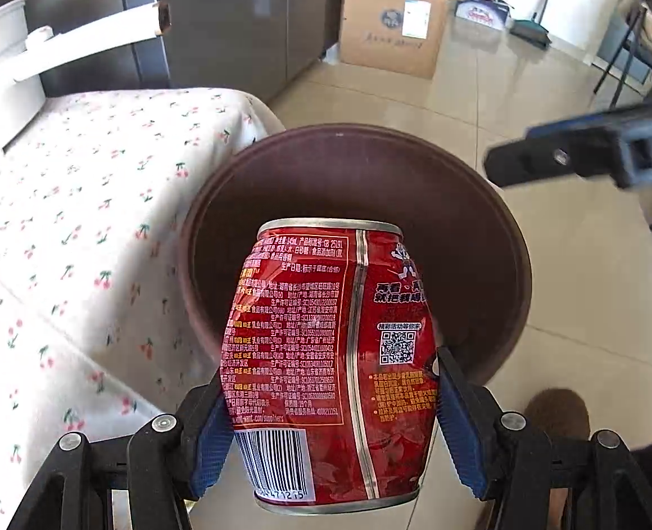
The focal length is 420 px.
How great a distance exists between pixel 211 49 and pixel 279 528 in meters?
0.719

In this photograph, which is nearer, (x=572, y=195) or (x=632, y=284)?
(x=632, y=284)

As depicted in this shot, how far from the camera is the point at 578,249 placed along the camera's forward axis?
25.33 inches

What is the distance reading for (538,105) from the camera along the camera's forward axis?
1045mm

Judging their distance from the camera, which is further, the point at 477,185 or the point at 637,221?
the point at 637,221

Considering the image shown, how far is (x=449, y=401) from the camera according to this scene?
0.080 meters

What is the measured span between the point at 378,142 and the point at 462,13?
222.5 cm

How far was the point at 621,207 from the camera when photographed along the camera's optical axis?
29.95 inches

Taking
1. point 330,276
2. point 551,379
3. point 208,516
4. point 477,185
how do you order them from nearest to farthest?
point 330,276
point 477,185
point 208,516
point 551,379

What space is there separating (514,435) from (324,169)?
297 mm

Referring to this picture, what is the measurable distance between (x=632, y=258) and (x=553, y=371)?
0.493m

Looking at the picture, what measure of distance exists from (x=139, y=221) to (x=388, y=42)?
104.4 cm

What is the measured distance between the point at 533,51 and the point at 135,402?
2424mm

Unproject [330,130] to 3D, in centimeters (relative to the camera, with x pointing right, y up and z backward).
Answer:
(0.3, 12.3, -29.9)

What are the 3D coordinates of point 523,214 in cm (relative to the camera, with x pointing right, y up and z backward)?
(44.5, 11.4, -68.5)

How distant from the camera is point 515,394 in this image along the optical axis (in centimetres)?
46.3

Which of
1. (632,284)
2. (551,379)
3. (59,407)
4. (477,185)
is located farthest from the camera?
(632,284)

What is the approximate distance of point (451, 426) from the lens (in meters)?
0.077

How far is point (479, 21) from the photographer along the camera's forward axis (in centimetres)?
168.5

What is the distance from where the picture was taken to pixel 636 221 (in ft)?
2.420

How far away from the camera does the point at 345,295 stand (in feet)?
0.301

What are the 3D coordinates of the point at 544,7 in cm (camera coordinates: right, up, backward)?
(147.3, 178.1, -150.9)
